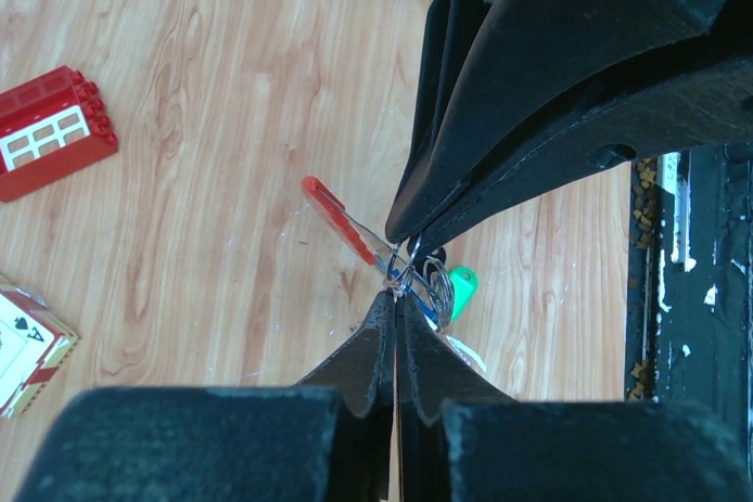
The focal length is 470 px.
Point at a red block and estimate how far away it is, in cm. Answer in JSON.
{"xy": [29, 136], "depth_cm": 37.5}
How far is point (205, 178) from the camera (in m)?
0.366
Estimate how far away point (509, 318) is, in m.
0.339
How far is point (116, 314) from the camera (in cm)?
34.9
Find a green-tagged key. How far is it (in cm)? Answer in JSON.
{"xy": [464, 279], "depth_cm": 33.6}
